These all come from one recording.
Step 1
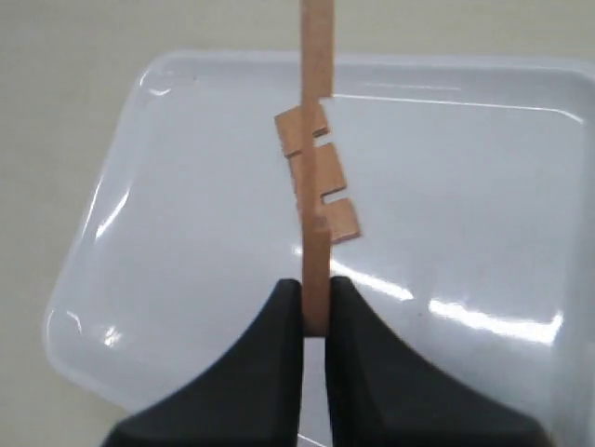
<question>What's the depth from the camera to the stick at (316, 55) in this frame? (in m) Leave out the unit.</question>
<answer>0.097</answer>
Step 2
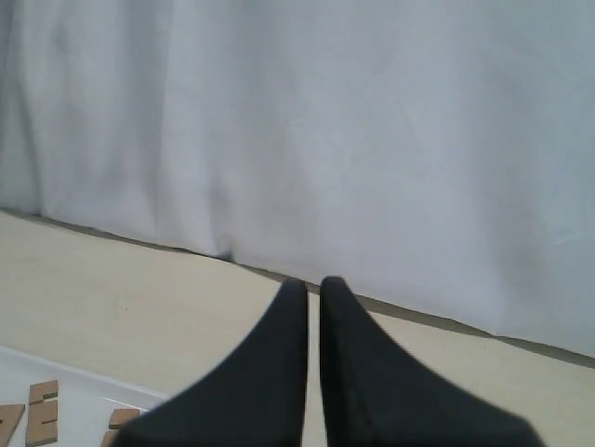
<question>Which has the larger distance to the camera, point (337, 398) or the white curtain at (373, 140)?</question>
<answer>white curtain at (373, 140)</answer>
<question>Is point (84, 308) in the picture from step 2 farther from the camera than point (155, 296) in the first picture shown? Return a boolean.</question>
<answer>True</answer>
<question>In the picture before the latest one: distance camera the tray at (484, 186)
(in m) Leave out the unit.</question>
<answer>0.195</answer>
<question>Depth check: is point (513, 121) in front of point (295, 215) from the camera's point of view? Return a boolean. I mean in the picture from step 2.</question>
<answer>True</answer>
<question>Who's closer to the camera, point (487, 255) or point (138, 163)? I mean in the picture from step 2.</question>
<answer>point (487, 255)</answer>
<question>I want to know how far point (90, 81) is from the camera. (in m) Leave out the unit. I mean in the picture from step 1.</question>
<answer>0.322</answer>
